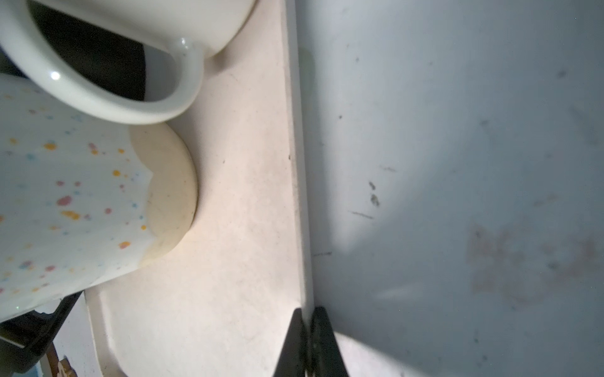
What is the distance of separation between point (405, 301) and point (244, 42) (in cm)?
11.8

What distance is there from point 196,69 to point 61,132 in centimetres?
5.0

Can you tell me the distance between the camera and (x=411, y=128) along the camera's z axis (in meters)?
0.071

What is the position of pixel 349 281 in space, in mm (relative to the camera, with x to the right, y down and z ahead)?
(17, 33, 89)

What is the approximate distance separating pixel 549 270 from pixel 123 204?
14.6 cm

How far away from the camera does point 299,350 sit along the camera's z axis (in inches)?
2.73

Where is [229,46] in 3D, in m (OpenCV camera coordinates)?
(-0.035, -0.064, 0.095)

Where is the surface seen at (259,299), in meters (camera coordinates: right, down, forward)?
(-0.025, 0.049, 0.108)

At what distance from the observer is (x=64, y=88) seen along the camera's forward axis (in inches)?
2.42

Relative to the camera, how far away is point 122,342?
21.4 cm

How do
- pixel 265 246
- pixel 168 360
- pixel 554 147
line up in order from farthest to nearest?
pixel 168 360 > pixel 265 246 > pixel 554 147

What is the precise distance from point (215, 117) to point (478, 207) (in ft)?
0.377

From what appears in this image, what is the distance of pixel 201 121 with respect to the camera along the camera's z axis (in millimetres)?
113

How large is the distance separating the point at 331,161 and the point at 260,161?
0.033m

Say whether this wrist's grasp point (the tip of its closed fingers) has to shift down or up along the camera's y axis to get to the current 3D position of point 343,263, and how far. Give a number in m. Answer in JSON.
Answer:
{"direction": "up", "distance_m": 0.024}

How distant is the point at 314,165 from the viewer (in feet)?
0.292

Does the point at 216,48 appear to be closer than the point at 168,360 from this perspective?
Yes

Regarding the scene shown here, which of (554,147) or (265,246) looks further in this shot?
(265,246)

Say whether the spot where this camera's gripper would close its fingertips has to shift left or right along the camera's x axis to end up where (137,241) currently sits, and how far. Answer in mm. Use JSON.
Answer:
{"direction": "left", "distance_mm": 75}

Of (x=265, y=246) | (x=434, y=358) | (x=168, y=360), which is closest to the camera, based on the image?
(x=434, y=358)

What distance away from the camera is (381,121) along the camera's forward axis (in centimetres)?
7.5

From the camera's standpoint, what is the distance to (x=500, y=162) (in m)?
0.062

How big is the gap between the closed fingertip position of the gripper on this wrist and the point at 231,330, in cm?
5.5

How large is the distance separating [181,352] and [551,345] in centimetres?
20.0

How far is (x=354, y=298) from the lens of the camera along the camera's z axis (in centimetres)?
8.9

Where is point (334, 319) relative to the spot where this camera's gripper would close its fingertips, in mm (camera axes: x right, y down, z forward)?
(13, 0, 1)

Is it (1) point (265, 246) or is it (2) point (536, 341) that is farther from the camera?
(1) point (265, 246)
